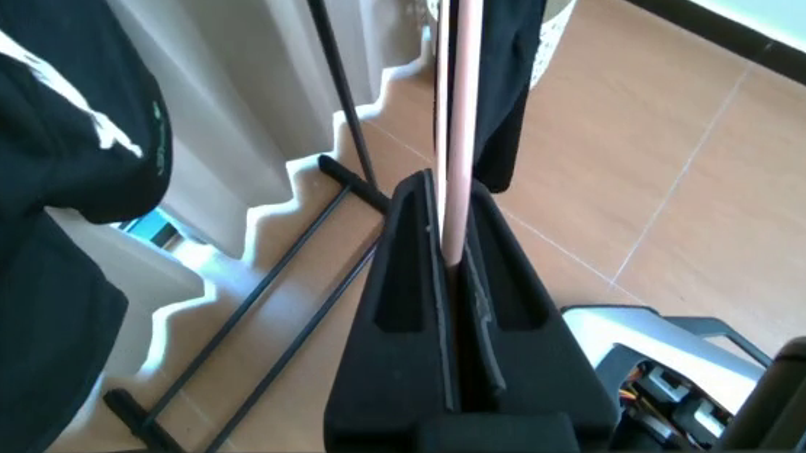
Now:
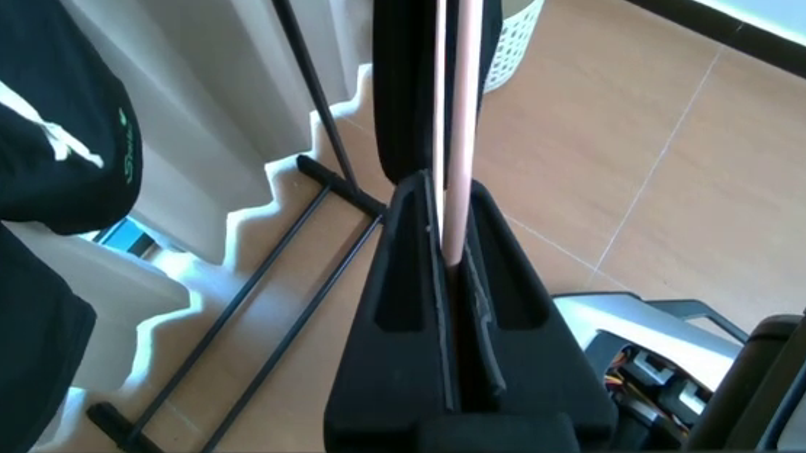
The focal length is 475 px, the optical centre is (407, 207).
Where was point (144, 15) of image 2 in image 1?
[182, 11]
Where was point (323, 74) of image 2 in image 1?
[351, 76]
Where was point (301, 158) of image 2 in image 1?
[322, 158]
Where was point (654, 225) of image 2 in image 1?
[674, 241]
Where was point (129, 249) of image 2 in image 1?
[153, 238]
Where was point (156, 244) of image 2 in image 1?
[178, 235]
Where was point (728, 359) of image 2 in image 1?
[747, 379]
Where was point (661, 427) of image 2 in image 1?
[674, 444]
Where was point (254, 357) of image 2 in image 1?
[268, 352]
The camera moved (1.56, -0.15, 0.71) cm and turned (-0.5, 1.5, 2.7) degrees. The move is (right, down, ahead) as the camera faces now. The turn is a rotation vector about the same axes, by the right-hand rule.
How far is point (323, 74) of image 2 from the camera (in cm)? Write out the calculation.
In image 1: (351, 76)
Lens distortion: small
With the camera's turn undone = (351, 76) rotated by (0.5, -1.5, -2.7) degrees = (332, 74)
Shift in x = 332 − 323 = 9 px, too small to triangulate
Depth ≈ 120.9 cm
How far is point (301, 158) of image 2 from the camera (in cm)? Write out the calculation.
In image 1: (322, 158)
Lens distortion: small
With the camera's turn undone = (322, 158) rotated by (0.5, -1.5, -2.7) degrees = (307, 158)
Shift in x = 307 − 301 = 6 px, too small to triangulate
Depth ≈ 128.2 cm
